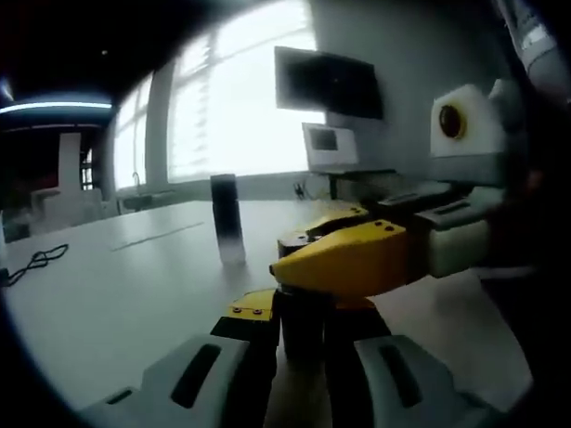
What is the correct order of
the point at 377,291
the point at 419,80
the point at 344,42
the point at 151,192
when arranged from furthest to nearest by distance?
the point at 151,192
the point at 344,42
the point at 419,80
the point at 377,291

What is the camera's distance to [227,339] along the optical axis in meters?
0.066

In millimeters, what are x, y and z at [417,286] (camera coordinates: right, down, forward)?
(134, 76, 160)

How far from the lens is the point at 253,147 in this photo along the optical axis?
57.59 inches

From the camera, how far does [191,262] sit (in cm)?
29.3

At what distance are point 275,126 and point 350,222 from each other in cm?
140.7

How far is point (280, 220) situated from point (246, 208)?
262mm

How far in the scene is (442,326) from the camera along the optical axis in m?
0.096

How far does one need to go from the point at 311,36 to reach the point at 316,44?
0.353 feet

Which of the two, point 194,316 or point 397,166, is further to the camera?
point 397,166

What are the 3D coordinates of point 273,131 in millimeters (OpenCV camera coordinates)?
(-93, -610, 1370)

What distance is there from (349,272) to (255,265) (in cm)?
22.2

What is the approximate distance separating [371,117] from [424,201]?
3.647 ft

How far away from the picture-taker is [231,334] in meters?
0.070

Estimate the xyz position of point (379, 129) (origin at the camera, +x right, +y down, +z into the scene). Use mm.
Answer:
(577, -519, 1038)

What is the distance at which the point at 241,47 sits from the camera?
1.311 meters

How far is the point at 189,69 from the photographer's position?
1.588 metres

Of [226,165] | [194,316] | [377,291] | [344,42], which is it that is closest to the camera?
[377,291]

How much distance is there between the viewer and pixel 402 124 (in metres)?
0.966

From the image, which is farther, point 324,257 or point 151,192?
point 151,192

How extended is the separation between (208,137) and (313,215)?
1513mm

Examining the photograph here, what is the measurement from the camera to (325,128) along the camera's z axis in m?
0.992

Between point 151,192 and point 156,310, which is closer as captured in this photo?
point 156,310
